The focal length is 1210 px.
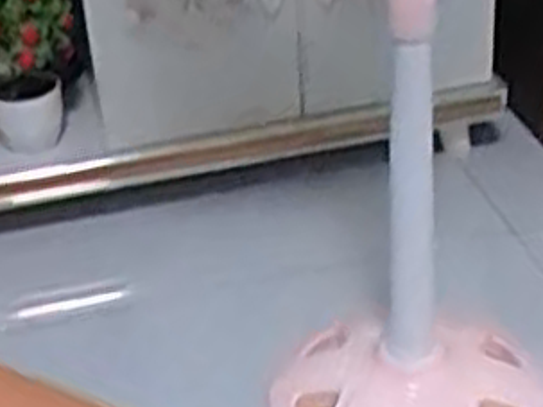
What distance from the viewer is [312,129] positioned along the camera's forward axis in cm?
149.5

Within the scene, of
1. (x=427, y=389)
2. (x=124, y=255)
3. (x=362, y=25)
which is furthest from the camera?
(x=124, y=255)

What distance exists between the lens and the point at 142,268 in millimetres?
1564

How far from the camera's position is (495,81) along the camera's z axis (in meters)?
1.53

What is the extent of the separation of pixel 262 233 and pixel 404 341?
44.8 cm

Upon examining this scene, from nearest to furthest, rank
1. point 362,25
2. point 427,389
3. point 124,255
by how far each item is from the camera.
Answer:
point 427,389, point 362,25, point 124,255

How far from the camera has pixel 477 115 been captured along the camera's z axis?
155.1 centimetres

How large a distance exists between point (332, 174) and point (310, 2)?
0.24 metres

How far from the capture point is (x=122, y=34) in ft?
4.69

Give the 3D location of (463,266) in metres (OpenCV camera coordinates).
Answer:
(0.229, 0.075, 1.463)

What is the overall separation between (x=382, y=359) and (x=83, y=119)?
21.15 inches

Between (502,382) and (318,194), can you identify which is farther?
(318,194)

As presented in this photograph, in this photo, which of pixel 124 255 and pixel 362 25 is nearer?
pixel 362 25

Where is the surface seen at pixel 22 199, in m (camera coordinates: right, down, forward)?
(-0.314, -0.005, 1.517)

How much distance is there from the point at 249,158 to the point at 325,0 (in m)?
0.24

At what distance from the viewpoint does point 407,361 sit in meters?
1.15

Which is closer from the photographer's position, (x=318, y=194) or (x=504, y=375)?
(x=504, y=375)

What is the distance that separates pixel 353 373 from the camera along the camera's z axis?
1173mm

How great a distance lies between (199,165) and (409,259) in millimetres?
515

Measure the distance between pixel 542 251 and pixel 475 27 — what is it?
28.3 centimetres

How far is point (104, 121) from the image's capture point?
58.78 inches

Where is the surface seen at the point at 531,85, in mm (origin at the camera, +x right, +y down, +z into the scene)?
(328, -149, 1556)

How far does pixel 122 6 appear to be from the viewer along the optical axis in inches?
55.64
